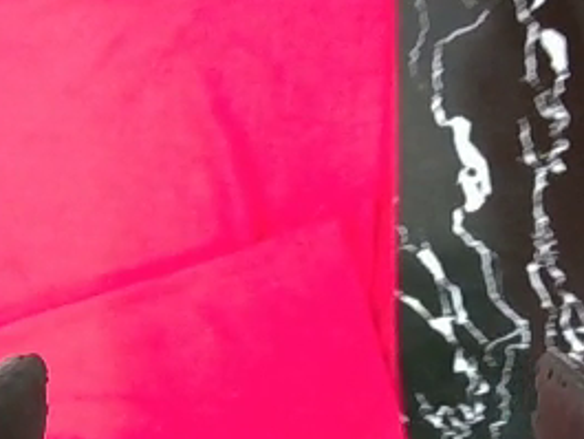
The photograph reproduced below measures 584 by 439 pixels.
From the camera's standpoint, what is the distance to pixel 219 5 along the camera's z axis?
0.475 metres

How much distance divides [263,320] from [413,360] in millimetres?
70

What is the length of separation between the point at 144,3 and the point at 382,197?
0.175 metres

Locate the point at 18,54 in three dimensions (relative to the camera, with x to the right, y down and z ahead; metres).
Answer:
(-0.147, -0.088, 0.468)

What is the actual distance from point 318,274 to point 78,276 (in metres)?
0.114

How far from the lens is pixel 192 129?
44.0 cm

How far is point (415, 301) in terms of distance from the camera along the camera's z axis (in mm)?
399

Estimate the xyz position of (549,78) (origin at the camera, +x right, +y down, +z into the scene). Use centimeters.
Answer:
(13.3, -7.2, 44.8)

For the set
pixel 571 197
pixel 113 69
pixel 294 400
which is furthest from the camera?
pixel 113 69

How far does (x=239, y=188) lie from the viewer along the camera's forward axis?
0.423 meters

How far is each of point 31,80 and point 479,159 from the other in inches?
9.29

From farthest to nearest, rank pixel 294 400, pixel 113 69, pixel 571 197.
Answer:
pixel 113 69 > pixel 571 197 > pixel 294 400

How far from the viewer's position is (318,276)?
0.393 meters

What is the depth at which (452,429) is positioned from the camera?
1.221 feet

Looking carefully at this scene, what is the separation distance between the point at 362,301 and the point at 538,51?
0.171 meters

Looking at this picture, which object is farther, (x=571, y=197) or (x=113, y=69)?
(x=113, y=69)

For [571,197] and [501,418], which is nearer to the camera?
[501,418]

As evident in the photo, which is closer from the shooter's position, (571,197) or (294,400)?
(294,400)

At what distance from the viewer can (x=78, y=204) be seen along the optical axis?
0.425 m

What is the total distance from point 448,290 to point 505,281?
0.027m

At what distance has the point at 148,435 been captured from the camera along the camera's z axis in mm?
370

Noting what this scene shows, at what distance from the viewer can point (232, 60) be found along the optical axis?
459 millimetres

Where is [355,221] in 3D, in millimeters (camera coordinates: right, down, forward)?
(30, 1, 410)
